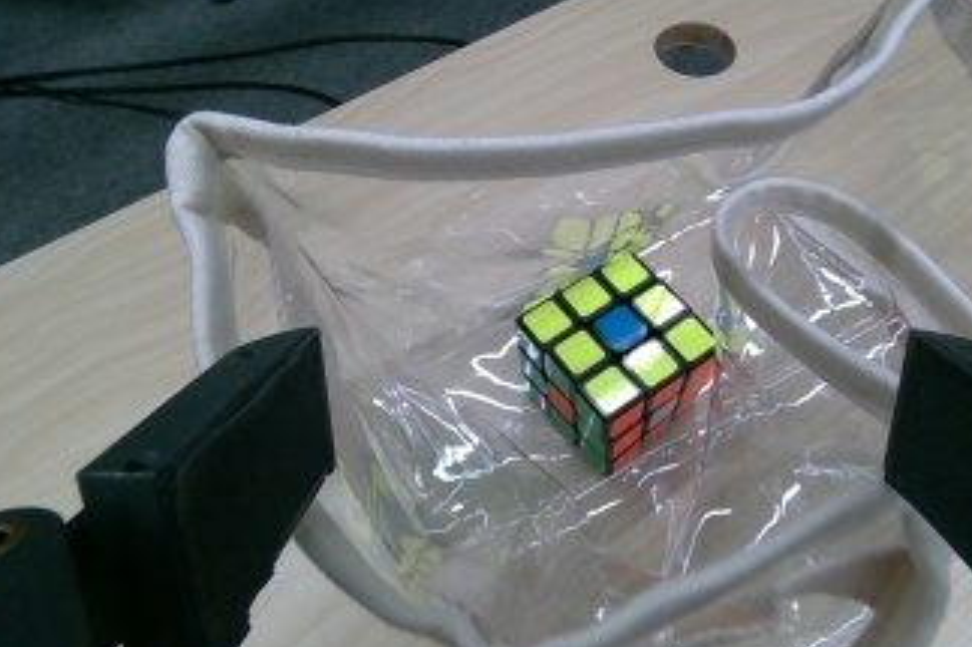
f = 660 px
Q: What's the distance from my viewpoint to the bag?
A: approx. 24.9 centimetres
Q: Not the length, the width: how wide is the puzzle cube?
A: approx. 7.0 centimetres
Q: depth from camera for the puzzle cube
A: approx. 24.4 centimetres
